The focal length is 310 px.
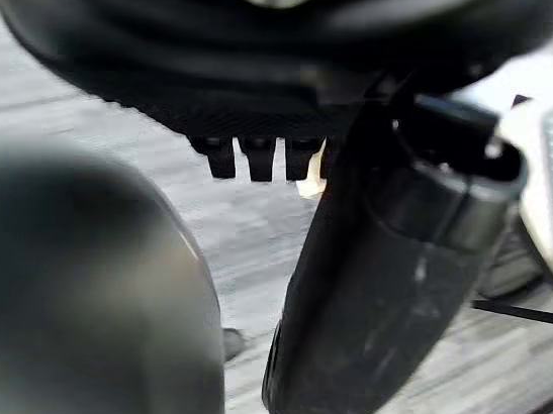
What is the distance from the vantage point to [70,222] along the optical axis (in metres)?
0.09

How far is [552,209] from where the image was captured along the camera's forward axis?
0.35 metres

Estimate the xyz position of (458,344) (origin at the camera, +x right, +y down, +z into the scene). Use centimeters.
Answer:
(45.0, 34.1, 72.4)

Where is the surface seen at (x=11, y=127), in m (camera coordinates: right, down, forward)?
(-0.481, -0.143, 0.575)

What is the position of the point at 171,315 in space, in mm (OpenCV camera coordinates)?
(-27, 28, 78)

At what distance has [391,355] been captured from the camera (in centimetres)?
5.8

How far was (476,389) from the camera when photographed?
720 mm

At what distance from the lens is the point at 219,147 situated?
0.11 m

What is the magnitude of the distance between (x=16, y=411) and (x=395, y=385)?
7.3 centimetres

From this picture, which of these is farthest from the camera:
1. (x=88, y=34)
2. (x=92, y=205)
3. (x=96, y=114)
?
(x=96, y=114)

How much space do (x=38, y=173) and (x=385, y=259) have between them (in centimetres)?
12.2

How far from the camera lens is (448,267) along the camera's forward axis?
47 mm

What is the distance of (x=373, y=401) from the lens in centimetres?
6.8

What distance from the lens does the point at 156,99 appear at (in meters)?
0.06

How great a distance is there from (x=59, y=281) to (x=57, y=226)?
0.02 meters

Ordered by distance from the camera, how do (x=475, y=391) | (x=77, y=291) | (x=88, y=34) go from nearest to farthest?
(x=88, y=34) < (x=77, y=291) < (x=475, y=391)

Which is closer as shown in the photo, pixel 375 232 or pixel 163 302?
pixel 375 232

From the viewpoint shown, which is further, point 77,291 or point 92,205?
point 92,205

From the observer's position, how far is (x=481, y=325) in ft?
2.46

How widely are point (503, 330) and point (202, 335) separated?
37.91 inches

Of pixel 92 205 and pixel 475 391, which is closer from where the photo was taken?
pixel 92 205

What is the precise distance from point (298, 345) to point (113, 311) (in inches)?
1.67

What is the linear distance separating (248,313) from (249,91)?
59.8 cm
